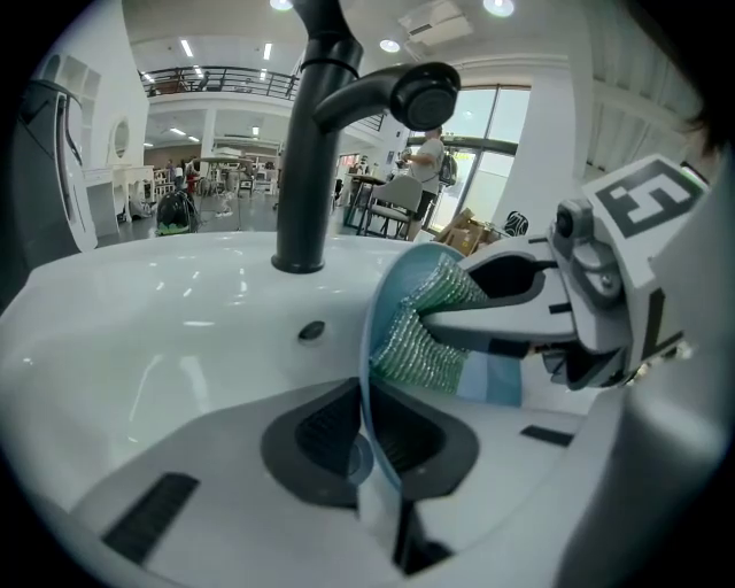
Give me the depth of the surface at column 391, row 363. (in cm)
11.4 cm
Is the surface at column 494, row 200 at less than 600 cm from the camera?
yes
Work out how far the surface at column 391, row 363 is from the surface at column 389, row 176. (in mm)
5738 mm
